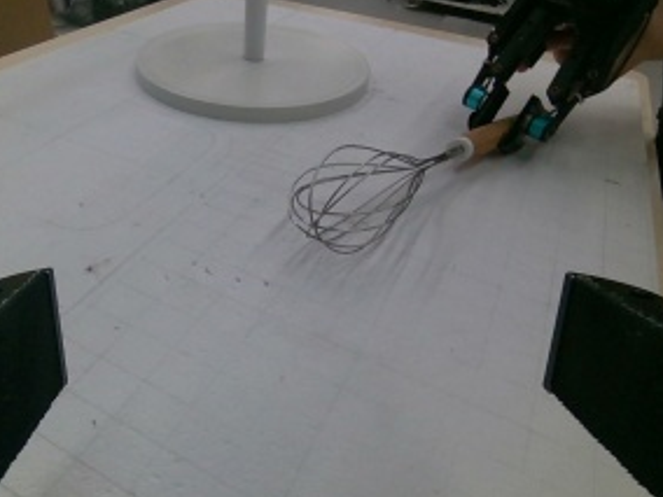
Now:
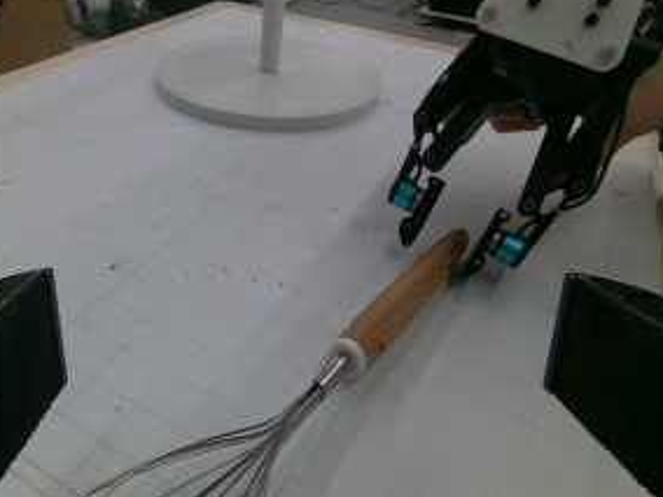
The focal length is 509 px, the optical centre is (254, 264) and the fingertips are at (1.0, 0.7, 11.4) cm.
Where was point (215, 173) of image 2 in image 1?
[198, 167]
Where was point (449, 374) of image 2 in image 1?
[444, 378]
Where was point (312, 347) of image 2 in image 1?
[299, 351]
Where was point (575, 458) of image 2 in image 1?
[574, 463]
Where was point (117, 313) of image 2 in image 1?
[94, 318]
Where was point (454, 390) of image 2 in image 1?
[449, 395]
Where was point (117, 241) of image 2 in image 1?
[95, 241]
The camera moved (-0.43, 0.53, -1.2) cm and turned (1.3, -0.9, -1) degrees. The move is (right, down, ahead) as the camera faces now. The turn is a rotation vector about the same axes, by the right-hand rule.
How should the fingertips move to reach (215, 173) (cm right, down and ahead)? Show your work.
In image 1: (198, 167)
Lens distortion: small
Corrected for the turn = (198, 167) rotated by (-1.3, 0.9, 1) degrees = (208, 178)
Parallax in x = 208 - 215 = -7 px, too small to triangulate
Estimated depth ≈ 35.5 cm
Right of the camera = (x - centre x) · depth / focal length = (215 - 254) · 35.5 / 509 = -2.7 cm
Down from the camera = (y - centre y) · depth / focal length = (173 - 264) · 35.5 / 509 = -6.3 cm
From the fingertips = (right, down, depth) - fingertips = (-2.7, -6.3, 35.5) - (1.0, 0.7, 11.4) = (-3.7, -7.0, 24.1) cm
Between the fingers? no
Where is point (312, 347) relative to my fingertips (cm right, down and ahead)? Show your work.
In image 1: (299, 351)
Lens distortion: small
Corrected for the turn = (299, 351) rotated by (-1.3, 0.9, 1) degrees = (306, 364)
Parallax in y = 364 - 347 = 17 px
Pixels from centre = 364 - 264 = 100 px
Depth = (focal length · move down - pixels from centre · move ahead) / parallax = (509 · 0.53 - 100 · (-1.2)) / 17 = (269.77 - (-120)) / 17 = 389.77 / 17 = 22.9 cm
Right of the camera = (x - centre x) · depth / focal length = (312 - 254) · 22.9 / 509 = 2.6 cm
Down from the camera = (y - centre y) · depth / focal length = (347 - 264) · 22.9 / 509 = 3.7 cm
From the fingertips = (right, down, depth) - fingertips = (2.6, 3.7, 22.9) - (1.0, 0.7, 11.4) = (1.6, 3.0, 11.5) cm
Between the fingers? no
